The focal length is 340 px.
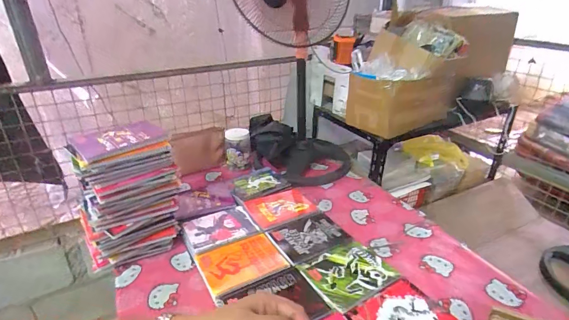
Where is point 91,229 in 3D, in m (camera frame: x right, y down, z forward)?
(-0.465, 0.167, 0.832)

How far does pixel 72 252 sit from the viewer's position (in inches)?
52.35

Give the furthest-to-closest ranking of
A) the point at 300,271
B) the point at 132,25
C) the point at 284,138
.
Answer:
the point at 132,25, the point at 284,138, the point at 300,271

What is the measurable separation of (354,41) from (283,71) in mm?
391

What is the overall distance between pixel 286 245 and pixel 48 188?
928 millimetres

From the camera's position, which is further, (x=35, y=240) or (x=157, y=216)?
(x=35, y=240)

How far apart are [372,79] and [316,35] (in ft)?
0.859

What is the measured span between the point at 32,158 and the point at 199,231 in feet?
2.261

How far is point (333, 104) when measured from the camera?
5.054 feet

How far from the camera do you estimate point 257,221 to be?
1039mm

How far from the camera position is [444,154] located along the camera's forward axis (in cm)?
161.4

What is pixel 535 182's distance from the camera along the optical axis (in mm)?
1615

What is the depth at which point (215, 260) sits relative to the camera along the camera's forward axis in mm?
891

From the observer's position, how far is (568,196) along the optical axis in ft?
5.049

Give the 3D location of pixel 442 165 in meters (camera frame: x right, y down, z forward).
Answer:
(0.701, 0.023, 1.533)

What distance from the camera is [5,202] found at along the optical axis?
1.209 meters

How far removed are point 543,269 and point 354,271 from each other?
3.180ft

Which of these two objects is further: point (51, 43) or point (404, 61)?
point (51, 43)

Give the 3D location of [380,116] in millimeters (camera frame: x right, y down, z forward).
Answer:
(345, -156, 1243)

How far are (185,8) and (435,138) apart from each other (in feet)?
6.172

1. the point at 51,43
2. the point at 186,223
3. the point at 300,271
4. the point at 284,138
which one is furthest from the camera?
the point at 51,43

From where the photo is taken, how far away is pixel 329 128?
165.9 centimetres

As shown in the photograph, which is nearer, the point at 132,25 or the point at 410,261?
the point at 410,261
